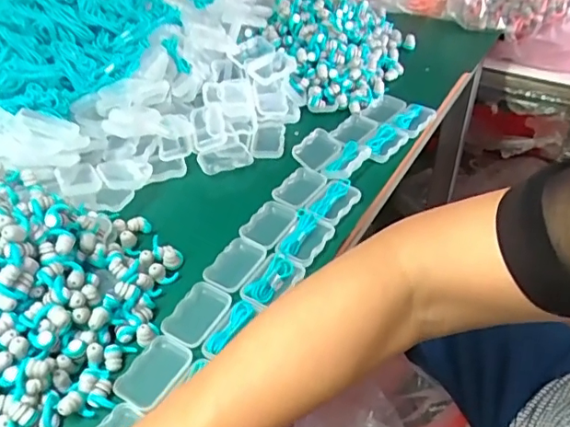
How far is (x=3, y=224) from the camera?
397 mm

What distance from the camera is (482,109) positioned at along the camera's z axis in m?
0.863

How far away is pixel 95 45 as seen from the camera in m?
0.595

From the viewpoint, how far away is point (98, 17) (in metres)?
0.631

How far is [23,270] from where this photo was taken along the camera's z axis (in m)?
0.393

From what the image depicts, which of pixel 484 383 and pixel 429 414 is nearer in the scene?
pixel 484 383

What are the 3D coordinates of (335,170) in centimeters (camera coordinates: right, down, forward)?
(5.1, -4.3, 53.5)

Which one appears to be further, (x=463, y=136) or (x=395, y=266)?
(x=463, y=136)

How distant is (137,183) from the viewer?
0.529m

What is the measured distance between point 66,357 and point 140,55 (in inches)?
13.64

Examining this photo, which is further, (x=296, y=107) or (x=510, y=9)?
(x=510, y=9)

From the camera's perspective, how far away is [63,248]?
1.376ft

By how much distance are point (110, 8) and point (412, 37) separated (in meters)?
0.398

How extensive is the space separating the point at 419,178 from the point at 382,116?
0.763 meters

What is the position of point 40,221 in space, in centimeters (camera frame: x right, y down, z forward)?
(-19.8, 0.6, 42.6)

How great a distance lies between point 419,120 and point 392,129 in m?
0.047

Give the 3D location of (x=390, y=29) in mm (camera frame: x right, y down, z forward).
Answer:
(153, -265, 760)

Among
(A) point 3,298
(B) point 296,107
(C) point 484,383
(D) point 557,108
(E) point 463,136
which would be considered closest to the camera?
(A) point 3,298

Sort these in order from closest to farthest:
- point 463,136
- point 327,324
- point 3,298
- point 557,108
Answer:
point 327,324, point 3,298, point 557,108, point 463,136

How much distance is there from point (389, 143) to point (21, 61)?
401mm

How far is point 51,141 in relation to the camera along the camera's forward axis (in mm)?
495

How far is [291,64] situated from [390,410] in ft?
1.375

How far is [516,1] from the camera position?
0.707m
